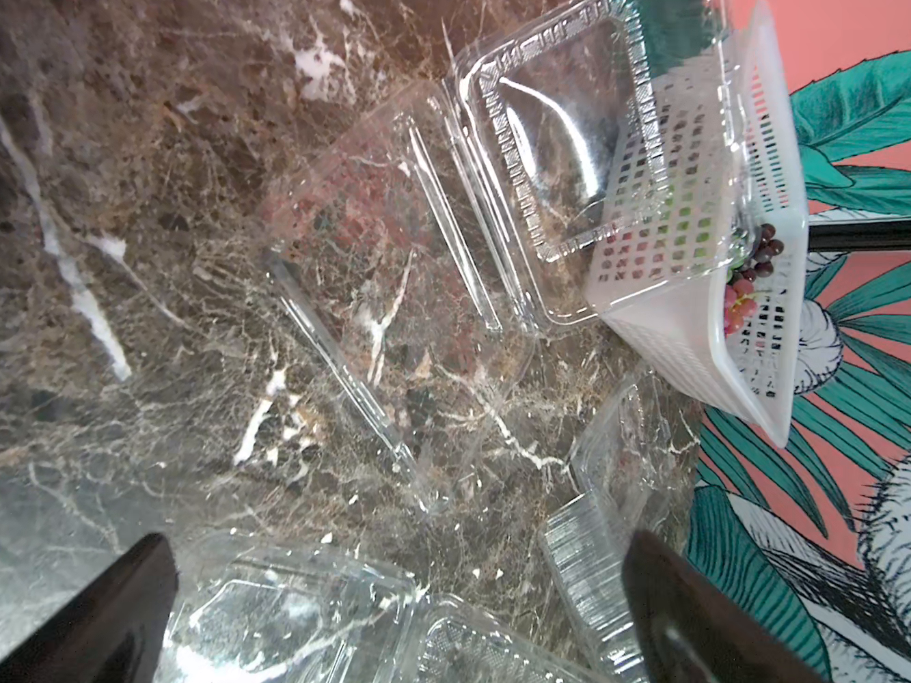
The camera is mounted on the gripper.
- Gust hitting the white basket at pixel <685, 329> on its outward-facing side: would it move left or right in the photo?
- left
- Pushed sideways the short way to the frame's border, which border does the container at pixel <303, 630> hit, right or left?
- left
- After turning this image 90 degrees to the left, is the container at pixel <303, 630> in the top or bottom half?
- bottom
